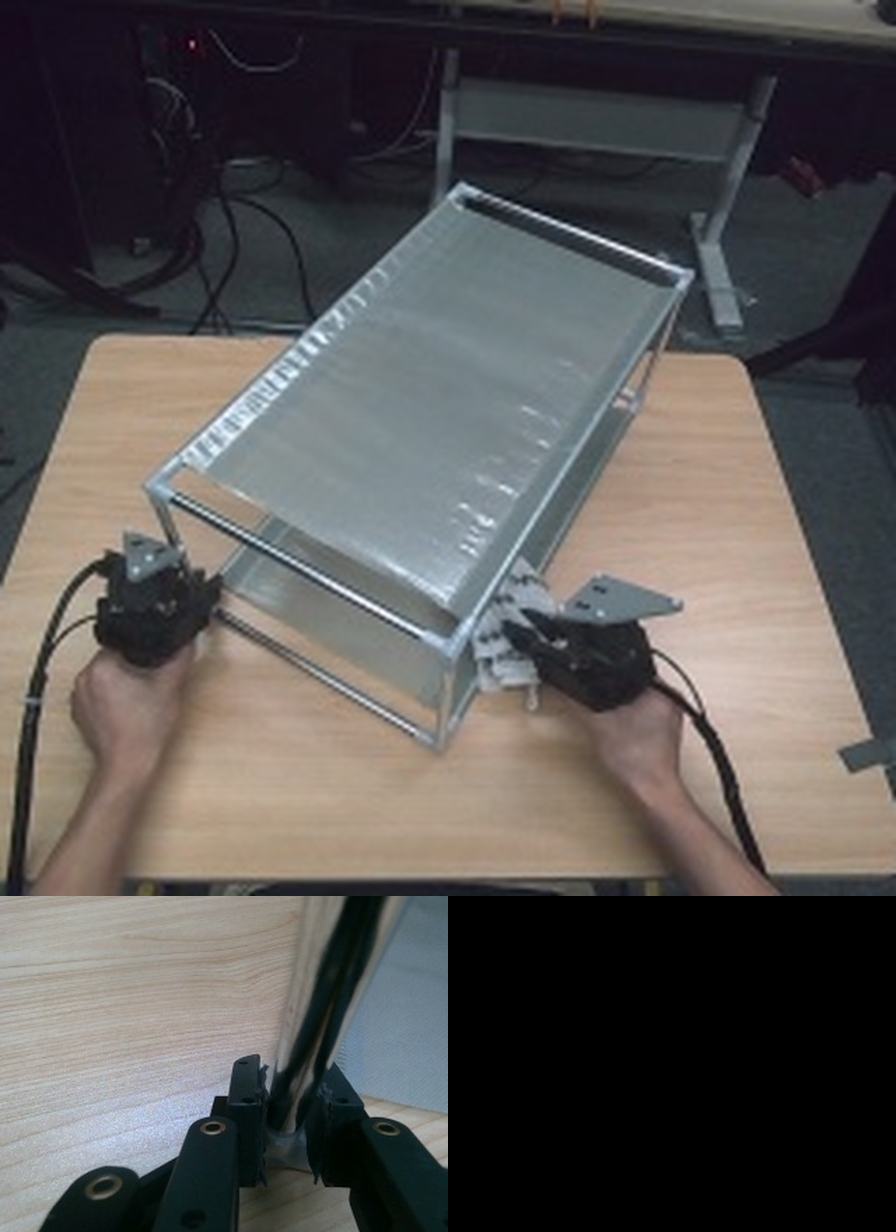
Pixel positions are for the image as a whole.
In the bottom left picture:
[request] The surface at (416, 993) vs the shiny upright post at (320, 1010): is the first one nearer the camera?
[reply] nope
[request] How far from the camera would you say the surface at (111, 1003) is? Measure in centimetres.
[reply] I'd say 14.0 cm.
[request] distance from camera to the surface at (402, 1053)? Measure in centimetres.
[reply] Estimated at 12.3 cm.
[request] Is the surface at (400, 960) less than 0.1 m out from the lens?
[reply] nope
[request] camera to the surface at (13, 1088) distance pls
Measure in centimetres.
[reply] Roughly 11.9 cm.
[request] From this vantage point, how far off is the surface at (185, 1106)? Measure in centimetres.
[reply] About 11.3 cm from the camera.
